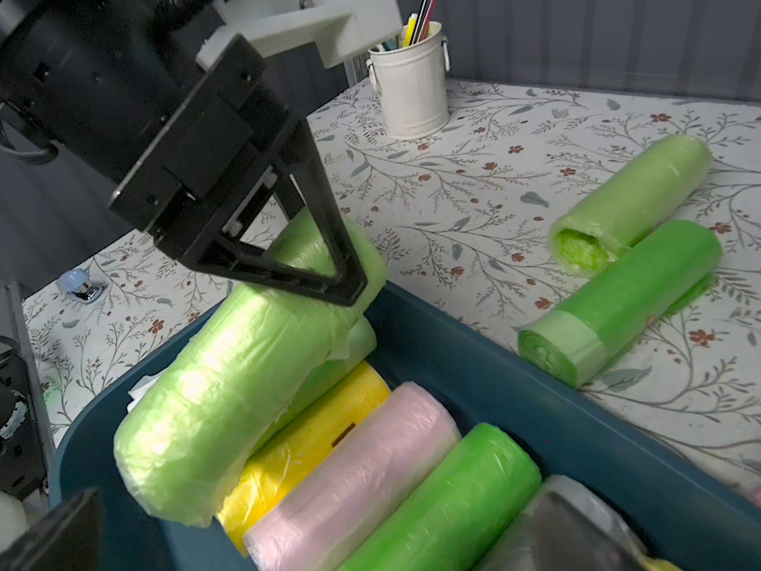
If a depth image from this camera shows near things brighter, would the yellow roll @ (310, 434) appear darker than the light green roll @ (229, 373)? Answer: yes
If a torch held at the camera lights two identical objects, which ends up lit more strongly, the yellow roll @ (310, 434) or the light green roll @ (229, 373)? Answer: the light green roll
